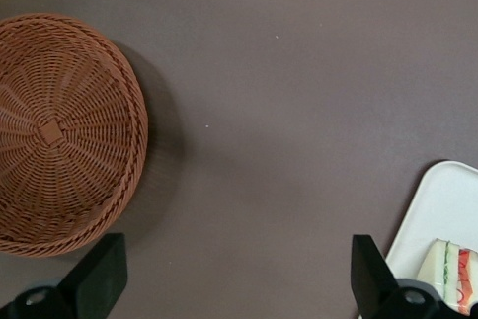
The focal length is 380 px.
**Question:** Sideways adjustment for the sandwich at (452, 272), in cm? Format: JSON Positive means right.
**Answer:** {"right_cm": 21.2}

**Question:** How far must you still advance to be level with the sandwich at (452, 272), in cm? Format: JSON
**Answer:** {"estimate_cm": 22.7}

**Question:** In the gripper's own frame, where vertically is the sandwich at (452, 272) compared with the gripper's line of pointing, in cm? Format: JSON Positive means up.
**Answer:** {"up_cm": -15.7}

